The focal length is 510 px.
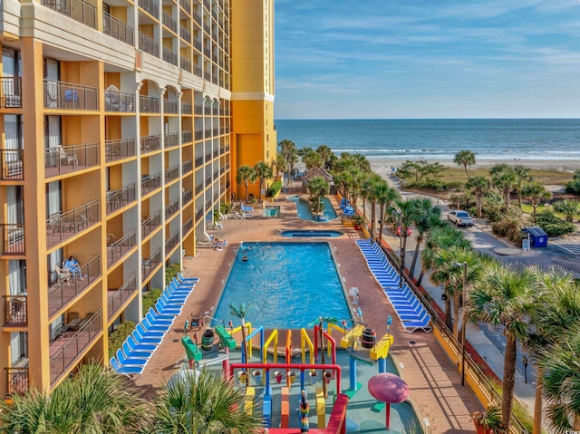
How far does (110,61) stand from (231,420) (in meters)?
15.4

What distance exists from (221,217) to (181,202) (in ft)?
59.2

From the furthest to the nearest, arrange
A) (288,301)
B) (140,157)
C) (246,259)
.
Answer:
(246,259) → (288,301) → (140,157)

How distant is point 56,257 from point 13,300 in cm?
415

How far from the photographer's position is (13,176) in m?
14.2

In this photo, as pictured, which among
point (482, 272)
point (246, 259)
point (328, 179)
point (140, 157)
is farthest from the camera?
point (328, 179)

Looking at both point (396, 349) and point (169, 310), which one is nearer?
point (396, 349)

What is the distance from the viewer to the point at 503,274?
49.1 ft

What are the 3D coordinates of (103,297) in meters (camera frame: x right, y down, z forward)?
(-6.83, 2.96, 18.84)

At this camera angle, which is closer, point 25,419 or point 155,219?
point 25,419

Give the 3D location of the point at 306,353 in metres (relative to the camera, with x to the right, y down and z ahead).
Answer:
(0.72, 5.84, 21.94)

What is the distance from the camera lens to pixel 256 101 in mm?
58438

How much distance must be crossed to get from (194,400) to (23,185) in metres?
8.29

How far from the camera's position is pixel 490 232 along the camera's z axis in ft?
148

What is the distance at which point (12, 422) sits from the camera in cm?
906

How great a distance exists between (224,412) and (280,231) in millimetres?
36418

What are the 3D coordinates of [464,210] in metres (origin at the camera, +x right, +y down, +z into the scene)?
(18.42, -0.67, 54.25)

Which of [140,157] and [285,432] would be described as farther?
[140,157]

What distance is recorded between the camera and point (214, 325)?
82.4ft

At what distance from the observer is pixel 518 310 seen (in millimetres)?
13875

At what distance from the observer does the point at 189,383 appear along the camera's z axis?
9.91 metres

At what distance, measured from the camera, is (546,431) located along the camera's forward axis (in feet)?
51.7

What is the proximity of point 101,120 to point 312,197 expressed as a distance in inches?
1487
